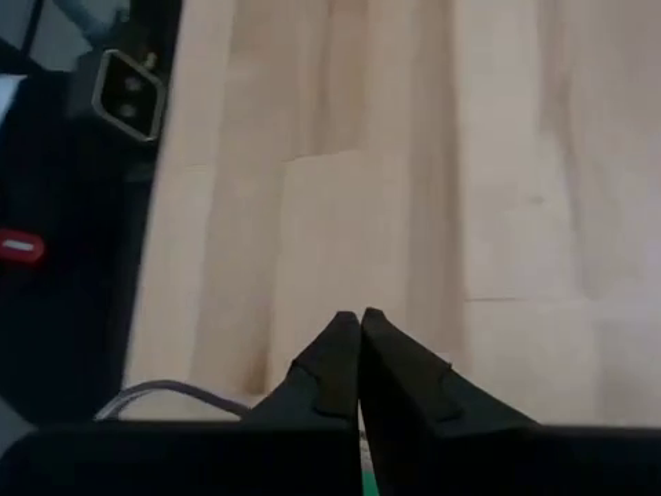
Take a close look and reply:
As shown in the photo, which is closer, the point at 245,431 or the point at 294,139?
the point at 245,431

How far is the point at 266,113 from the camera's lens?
0.248 m

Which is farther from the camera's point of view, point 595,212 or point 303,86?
point 303,86

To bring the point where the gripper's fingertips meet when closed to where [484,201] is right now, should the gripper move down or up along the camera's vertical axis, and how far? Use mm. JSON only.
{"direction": "up", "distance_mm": 39}

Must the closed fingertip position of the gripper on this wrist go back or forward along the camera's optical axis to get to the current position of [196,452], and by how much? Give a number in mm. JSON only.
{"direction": "back", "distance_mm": 75}

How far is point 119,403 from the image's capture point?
9.27 inches

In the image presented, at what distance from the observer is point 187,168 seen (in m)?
0.259

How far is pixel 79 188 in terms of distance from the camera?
28.9cm

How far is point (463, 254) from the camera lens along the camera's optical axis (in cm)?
19.3

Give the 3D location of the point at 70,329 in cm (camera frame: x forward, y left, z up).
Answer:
(26.4, 15.6, -4.9)

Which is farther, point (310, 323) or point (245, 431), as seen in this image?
point (310, 323)

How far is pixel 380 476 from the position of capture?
8.4 cm

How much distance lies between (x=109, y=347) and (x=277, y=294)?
0.352 feet

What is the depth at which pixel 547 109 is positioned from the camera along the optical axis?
0.195 meters

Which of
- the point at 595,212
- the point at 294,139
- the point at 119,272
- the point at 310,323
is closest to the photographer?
the point at 595,212

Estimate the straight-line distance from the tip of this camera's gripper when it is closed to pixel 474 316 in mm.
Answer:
92

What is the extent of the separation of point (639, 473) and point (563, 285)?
0.155 meters

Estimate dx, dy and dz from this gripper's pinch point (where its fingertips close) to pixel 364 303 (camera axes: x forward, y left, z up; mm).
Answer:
(94, -7, -6)

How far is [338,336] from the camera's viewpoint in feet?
0.290

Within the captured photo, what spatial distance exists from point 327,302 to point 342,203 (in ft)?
0.159

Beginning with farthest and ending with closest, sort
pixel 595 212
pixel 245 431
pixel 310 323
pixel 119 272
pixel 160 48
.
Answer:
pixel 160 48
pixel 119 272
pixel 310 323
pixel 595 212
pixel 245 431

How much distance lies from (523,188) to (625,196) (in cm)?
3.7

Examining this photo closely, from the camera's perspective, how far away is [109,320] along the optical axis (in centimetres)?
25.3

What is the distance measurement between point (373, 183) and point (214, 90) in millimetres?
122

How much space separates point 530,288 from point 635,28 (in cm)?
12.0

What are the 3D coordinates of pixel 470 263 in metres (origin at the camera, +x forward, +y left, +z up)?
(0.191, -0.059, -0.007)

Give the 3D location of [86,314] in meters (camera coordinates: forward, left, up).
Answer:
(0.261, 0.145, -0.040)
